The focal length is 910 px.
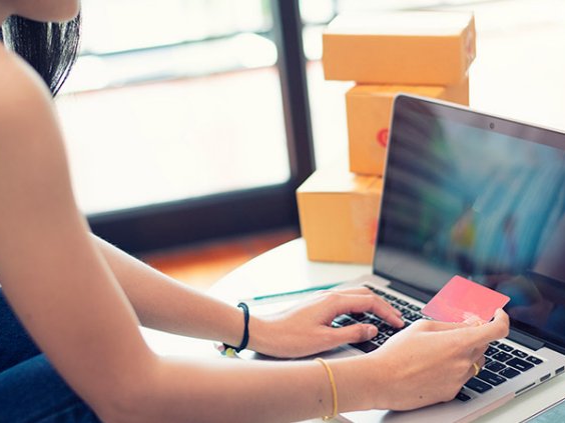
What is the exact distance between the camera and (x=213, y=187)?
278cm

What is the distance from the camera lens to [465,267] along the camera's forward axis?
3.84ft

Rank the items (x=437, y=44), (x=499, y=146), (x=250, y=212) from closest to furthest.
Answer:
(x=499, y=146)
(x=437, y=44)
(x=250, y=212)

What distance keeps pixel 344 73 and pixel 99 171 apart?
1580 mm

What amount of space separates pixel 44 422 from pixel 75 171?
212 centimetres

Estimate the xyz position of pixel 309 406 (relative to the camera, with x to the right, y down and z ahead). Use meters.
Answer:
(0.03, 0.20, 0.92)

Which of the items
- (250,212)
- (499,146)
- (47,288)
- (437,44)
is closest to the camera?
(47,288)

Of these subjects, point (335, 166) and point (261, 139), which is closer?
point (335, 166)

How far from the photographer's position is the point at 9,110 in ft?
2.51

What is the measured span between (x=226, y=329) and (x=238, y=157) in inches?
73.1

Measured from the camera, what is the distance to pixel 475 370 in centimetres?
98

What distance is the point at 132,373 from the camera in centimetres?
85

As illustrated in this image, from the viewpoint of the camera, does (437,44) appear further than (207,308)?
Yes

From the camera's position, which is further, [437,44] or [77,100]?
[77,100]

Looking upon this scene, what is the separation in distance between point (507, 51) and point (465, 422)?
8.25 feet

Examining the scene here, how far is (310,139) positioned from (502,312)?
5.55 ft

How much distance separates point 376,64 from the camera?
1.47m

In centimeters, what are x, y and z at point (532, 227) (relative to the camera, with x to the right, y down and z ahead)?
(29, 2, 107)

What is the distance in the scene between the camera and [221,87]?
9.95 ft

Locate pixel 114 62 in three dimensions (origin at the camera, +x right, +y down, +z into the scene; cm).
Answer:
(-51, -45, 278)

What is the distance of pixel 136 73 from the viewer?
2.80 m

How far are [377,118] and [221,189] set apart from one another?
133 centimetres

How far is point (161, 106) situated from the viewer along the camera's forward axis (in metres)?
3.06
